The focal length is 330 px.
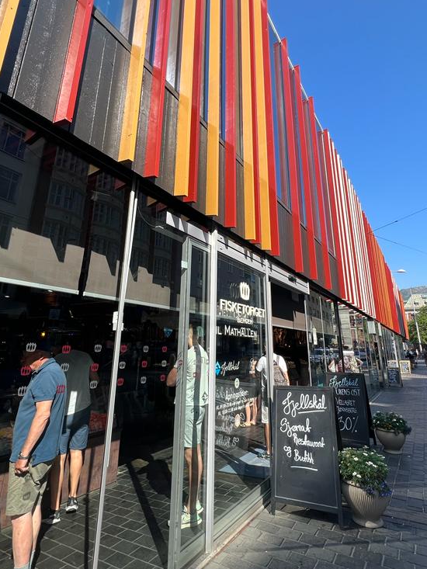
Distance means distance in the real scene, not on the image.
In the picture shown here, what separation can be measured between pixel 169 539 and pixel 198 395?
1.30m

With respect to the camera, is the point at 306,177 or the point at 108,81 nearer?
the point at 108,81

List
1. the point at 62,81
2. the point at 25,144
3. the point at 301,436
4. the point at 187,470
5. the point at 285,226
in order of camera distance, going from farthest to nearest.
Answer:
the point at 285,226 → the point at 301,436 → the point at 187,470 → the point at 25,144 → the point at 62,81

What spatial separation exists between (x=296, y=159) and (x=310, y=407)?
582 centimetres

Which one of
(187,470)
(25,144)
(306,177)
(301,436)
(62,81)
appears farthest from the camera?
(306,177)

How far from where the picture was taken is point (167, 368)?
8.01 metres

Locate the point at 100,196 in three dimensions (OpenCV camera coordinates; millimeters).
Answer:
(-1381, -1105, 4014)

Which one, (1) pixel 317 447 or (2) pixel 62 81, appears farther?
(1) pixel 317 447

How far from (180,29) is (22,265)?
361 cm

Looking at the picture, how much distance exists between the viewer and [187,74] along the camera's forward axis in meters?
3.98

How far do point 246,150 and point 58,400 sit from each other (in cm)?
445

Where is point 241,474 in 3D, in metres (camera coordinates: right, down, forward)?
(0.42, 2.73, 5.26)

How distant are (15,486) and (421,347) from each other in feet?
282

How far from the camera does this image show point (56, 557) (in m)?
3.74

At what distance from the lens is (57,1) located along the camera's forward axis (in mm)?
2552

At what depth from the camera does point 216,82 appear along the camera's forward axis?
4.65 m

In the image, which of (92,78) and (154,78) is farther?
(154,78)

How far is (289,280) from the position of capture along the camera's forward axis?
23.4 feet

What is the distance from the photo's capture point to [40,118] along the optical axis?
8.33 ft

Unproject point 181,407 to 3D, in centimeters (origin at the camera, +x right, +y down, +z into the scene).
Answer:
(-34, 127, 374)

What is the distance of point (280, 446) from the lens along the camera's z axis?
490 centimetres

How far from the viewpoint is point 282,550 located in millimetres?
3945

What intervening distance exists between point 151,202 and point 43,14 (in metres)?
1.91
